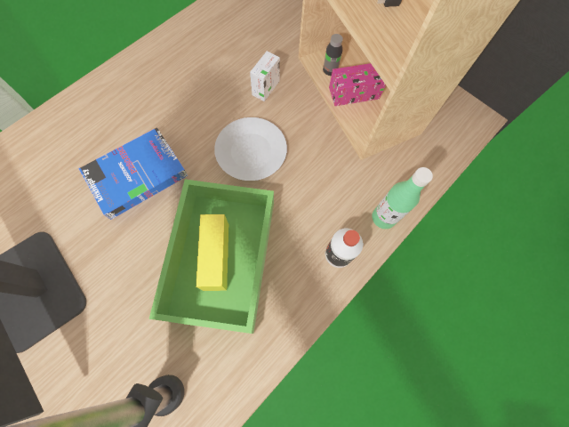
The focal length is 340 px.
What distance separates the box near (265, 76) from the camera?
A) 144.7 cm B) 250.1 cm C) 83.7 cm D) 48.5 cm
C) 83.7 cm
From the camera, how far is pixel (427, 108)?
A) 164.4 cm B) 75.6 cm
B) 75.6 cm
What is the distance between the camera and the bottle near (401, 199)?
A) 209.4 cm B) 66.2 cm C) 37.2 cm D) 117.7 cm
B) 66.2 cm
